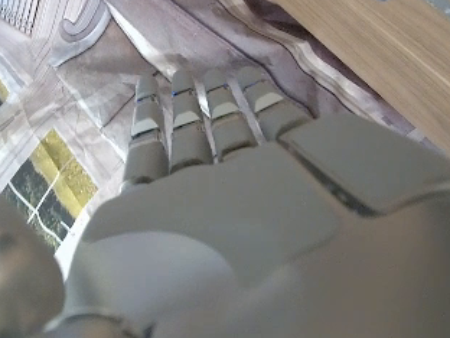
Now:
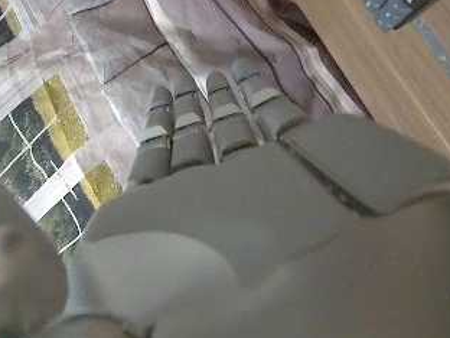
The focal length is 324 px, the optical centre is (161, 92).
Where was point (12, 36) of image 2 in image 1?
[0, 103]
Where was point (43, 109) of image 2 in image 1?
[45, 168]
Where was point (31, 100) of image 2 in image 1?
[29, 162]
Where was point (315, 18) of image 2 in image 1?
[299, 12]
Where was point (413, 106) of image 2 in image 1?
[424, 71]
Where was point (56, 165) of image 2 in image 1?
[68, 225]
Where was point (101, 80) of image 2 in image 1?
[99, 124]
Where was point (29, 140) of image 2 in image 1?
[34, 205]
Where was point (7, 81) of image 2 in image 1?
[2, 149]
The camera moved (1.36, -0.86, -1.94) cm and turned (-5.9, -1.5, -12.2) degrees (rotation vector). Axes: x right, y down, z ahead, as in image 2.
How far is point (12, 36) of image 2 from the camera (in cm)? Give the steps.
In image 1: (0, 103)
Lens distortion: small, but non-square pixels can throw off triangulation
Depth ≈ 76.1 cm
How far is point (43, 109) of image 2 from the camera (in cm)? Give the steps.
In image 1: (45, 168)
Lens distortion: small, but non-square pixels can throw off triangulation
Depth ≈ 62.1 cm
